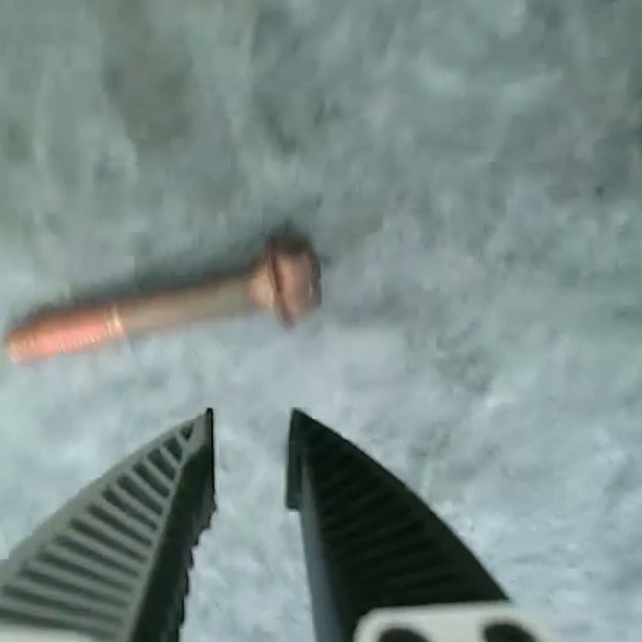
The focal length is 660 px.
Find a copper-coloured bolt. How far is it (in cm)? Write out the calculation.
Position in the image: (165, 310)
Edges: (63, 311), (318, 277)
Apparent span = √((318 − 63)² + (311 − 277)²) = 257 px
Real span ≈ 6.0 cm
Depth = focal length × real span / apparent span = 660 × 6.0 / 257 = 15.4 cm
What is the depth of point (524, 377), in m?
0.16
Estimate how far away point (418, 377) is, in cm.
16.0
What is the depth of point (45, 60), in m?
0.13
